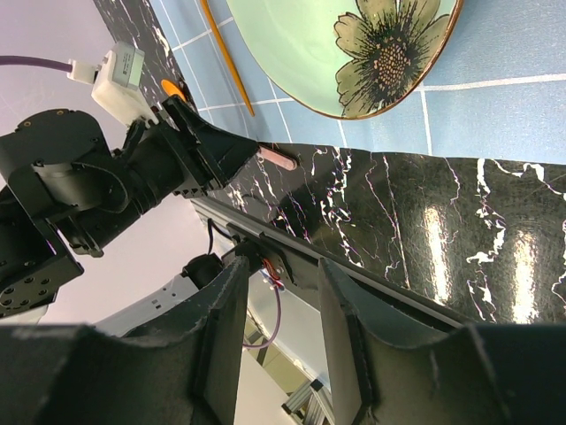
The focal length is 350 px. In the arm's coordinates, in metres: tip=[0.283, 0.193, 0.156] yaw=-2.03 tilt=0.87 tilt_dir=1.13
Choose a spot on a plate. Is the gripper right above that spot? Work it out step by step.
Plate: at (348, 57)
Going straight down, the gripper lands at: (465, 127)
Error right in the picture: about -0.088 m
Error up in the picture: about 0.015 m
Picture right, in the arm's axes = (cos(yaw), sin(yaw)) = (cos(-2.03), sin(-2.03)) = (-0.443, -0.896)
Picture up, in the arm's axes = (-sin(yaw), cos(yaw)) = (0.896, -0.443)
Move = error right * picture right + error up * picture up = -0.088 * (-0.443, -0.896) + 0.015 * (0.896, -0.443) = (0.052, 0.072) m
Target = tip + move = (0.283, 0.193) + (0.052, 0.072) = (0.335, 0.265) m
Distance to move = sqrt(0.052^2 + 0.072^2) = 0.089 m
Lined up (within 0.02 m)? 0.089 >= 0.02, so no
